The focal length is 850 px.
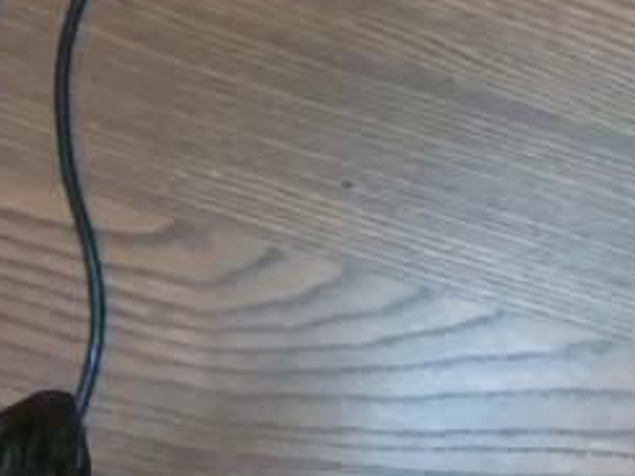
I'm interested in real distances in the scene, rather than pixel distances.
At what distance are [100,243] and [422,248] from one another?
12.5cm

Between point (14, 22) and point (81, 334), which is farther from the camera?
point (14, 22)

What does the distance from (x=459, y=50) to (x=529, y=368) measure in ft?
0.465

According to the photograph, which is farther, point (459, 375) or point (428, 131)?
point (428, 131)

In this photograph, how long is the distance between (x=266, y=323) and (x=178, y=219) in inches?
2.14

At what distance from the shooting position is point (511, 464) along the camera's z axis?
0.332 m

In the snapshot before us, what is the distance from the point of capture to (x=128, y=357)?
0.344m

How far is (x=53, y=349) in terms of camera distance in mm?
345

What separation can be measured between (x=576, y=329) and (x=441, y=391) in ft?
0.201

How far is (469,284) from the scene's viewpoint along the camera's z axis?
1.138ft

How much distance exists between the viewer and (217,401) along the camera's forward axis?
1.114ft

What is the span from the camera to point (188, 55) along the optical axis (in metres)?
0.370

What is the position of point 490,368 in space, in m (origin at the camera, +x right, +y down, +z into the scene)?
(0.069, 0.052, 0.339)

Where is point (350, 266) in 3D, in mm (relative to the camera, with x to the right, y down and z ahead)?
(14, 11, 350)

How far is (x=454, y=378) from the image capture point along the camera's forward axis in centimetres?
33.9

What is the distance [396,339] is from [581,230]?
9.1 centimetres

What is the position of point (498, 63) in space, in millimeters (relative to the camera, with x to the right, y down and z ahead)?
(80, -78, 368)

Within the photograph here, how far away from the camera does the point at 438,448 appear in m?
0.334

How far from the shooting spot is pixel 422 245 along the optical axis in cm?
35.1

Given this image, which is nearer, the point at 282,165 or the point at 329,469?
the point at 329,469

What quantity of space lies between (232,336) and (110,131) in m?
0.097
